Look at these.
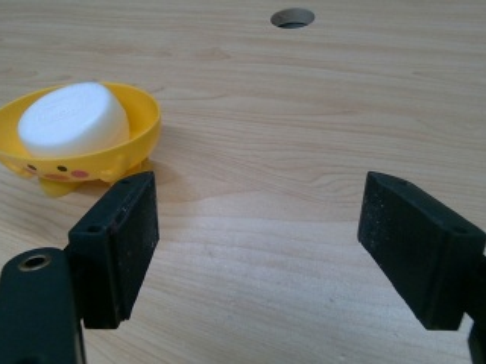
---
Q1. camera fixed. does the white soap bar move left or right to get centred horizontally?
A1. right

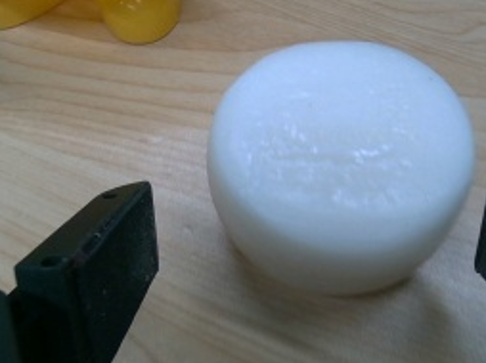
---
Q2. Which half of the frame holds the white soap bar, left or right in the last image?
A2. right

